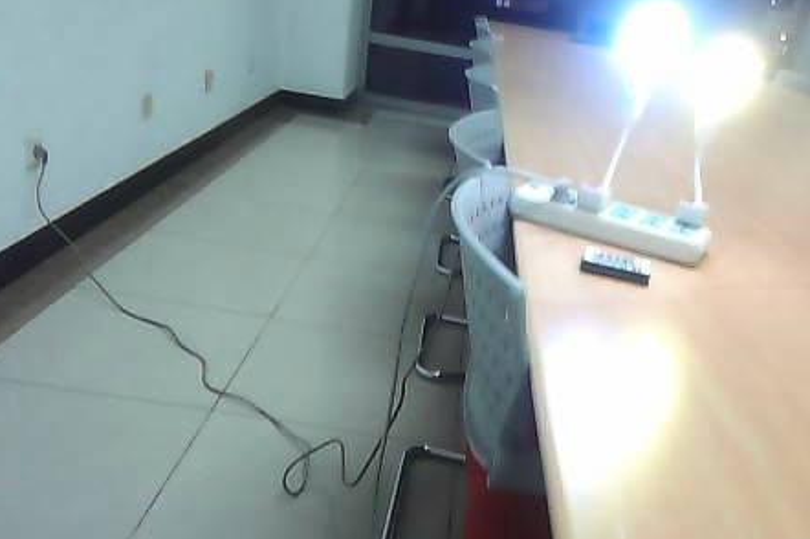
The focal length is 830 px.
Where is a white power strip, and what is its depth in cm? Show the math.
Location: (640, 230)
Opposite edges: (514, 192), (706, 247)
Apparent span = √((706 - 514)² + (247 - 192)²) = 200 px
Real span ≈ 26.7 cm
Distance = focal length × real span / apparent span = 830 × 26.7 / 200 = 110.8 cm
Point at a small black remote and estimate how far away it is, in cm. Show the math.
Location: (607, 263)
Opposite edges: (584, 257), (649, 273)
Apparent span = √((649 - 584)² + (273 - 257)²) = 67 px
Real span ≈ 8.0 cm
Distance = focal length × real span / apparent span = 830 × 8.0 / 67 = 99.1 cm
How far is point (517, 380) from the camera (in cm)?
76.8
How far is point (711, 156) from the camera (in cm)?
182.5
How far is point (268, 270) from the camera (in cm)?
285.9
